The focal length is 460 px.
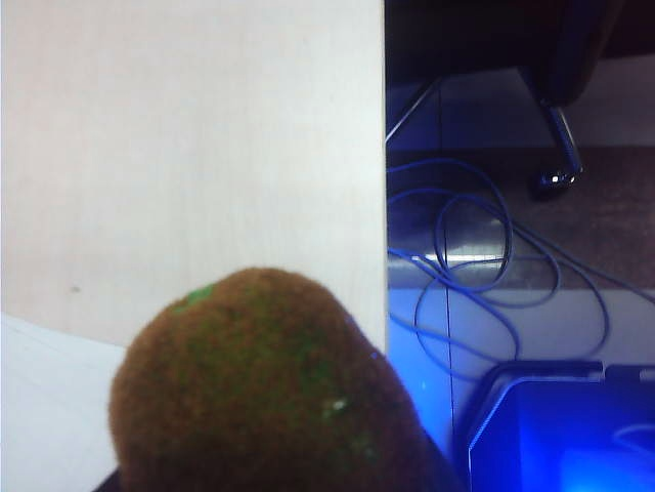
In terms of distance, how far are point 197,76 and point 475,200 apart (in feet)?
2.656

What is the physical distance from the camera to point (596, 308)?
0.898m

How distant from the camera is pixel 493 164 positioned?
960 millimetres

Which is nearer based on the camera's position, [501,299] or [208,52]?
[208,52]

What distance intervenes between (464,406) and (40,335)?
81.2 centimetres

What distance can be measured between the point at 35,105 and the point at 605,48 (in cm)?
60.8

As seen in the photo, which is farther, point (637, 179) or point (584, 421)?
point (637, 179)

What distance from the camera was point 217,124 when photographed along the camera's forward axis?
0.696 feet

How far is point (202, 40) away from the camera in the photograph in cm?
22.2

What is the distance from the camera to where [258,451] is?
0.233 feet

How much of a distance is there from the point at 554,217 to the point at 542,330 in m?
0.226

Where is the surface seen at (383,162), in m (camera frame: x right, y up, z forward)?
(0.021, 0.038, 0.206)

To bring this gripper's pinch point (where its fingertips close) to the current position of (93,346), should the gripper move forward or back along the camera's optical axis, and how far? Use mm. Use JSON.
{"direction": "forward", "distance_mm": 97}

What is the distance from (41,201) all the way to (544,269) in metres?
0.893

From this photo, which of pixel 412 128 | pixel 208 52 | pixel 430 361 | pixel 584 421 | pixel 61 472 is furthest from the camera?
pixel 412 128

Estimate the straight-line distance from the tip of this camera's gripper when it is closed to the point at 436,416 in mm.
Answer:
856

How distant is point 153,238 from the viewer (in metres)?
0.202

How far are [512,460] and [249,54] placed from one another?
0.734m

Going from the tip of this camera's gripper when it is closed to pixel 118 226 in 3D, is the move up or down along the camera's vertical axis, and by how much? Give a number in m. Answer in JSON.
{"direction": "up", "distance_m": 0.047}

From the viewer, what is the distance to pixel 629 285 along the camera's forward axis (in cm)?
90.3

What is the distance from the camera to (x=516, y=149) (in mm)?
965

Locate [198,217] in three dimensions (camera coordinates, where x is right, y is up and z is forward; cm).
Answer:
(-6.0, 1.3, 20.3)

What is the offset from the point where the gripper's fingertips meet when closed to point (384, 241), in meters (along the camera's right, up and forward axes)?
(0.029, 0.040, 0.097)

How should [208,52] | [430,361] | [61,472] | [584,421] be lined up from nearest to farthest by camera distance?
[61,472], [208,52], [584,421], [430,361]

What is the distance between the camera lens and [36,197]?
0.682ft

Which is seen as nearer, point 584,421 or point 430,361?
point 584,421

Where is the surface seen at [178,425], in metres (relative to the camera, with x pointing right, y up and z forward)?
(-0.025, -0.029, 0.075)
